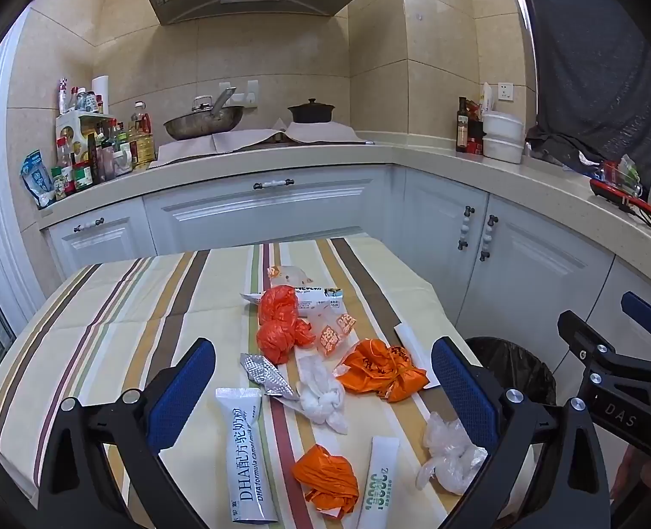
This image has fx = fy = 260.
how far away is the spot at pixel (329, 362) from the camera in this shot 26.7 cm
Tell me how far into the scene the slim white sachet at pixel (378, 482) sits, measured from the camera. 14.3 cm
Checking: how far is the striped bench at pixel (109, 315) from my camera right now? 31.7 cm
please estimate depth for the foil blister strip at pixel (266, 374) 23.5 cm
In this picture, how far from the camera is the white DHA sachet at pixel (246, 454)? 15.1 cm
